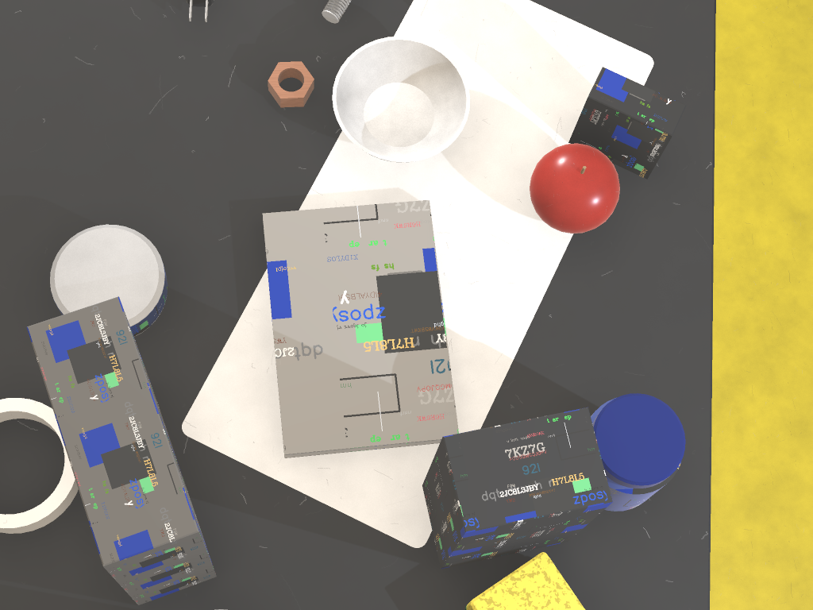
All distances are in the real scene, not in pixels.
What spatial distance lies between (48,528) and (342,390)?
237mm

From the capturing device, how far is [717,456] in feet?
6.693

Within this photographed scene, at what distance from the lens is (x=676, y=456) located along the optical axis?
103.8 cm

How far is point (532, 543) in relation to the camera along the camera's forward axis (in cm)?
107.1

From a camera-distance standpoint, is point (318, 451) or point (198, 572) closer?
point (198, 572)

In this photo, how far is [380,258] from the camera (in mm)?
1153

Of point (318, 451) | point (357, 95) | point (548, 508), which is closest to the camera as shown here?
point (548, 508)

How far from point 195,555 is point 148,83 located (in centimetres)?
42.1

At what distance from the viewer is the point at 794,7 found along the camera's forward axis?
226.2cm

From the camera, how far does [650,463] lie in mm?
1035

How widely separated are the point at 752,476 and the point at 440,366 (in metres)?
1.026

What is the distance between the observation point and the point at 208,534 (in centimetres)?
109.4

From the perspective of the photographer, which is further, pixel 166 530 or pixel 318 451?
pixel 318 451

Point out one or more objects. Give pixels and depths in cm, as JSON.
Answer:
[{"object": "jar", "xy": [637, 447], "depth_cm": 103.8}, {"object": "box", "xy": [627, 122], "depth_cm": 113.5}]

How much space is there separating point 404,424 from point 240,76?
31.9cm

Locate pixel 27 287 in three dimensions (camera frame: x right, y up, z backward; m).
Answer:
(-0.290, 0.013, -1.141)

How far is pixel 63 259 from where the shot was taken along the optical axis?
1113 mm

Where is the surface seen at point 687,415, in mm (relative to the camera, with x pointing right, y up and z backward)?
(216, -85, -1146)
